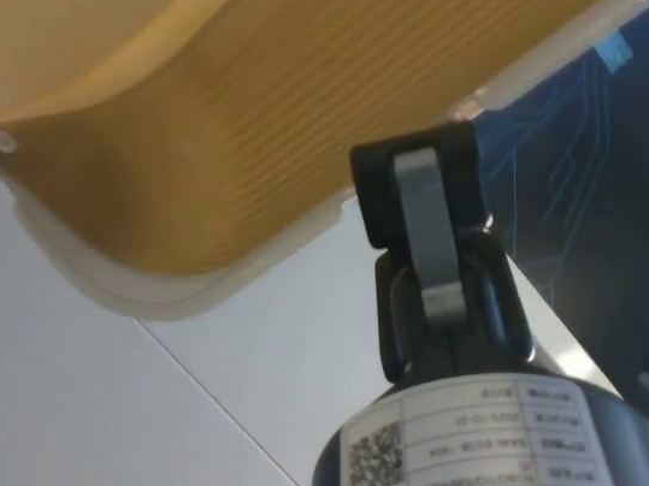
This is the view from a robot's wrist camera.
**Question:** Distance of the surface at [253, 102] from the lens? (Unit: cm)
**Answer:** 37.0 centimetres

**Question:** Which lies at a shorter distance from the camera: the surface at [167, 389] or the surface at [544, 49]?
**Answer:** the surface at [544, 49]

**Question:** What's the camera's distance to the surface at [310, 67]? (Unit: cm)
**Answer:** 34.7 centimetres

